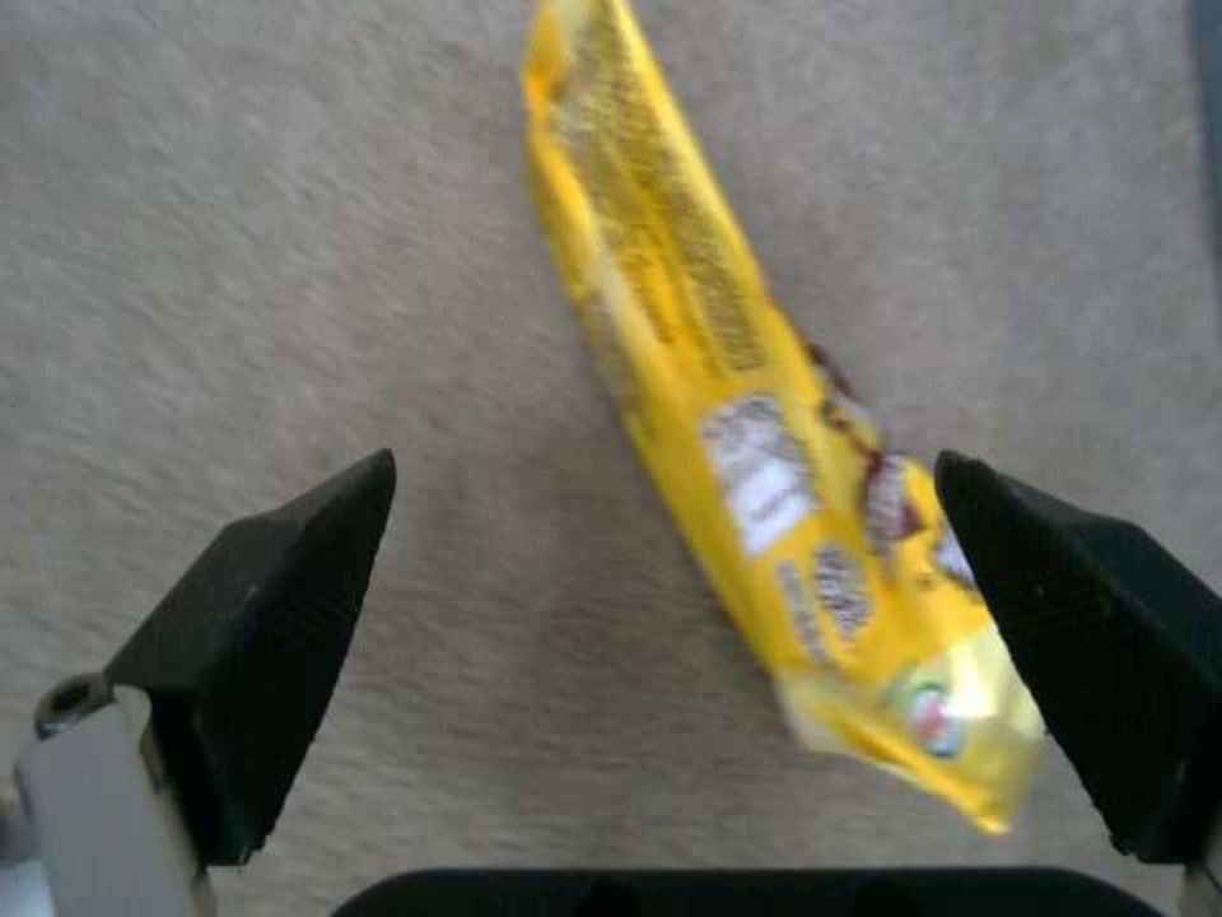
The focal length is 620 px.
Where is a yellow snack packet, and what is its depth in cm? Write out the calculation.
Location: (821, 536)
Edge pixels: (655, 481), (840, 377)
Size in the image = √((840 - 655)² + (481 - 377)²) = 212 px
Real size ≈ 5.8 cm
Distance from the camera = focal length · real size / size in the image = 620 · 5.8 / 212 = 17.0 cm
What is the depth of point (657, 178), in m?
0.134
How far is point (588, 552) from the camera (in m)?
0.164
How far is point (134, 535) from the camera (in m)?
0.133
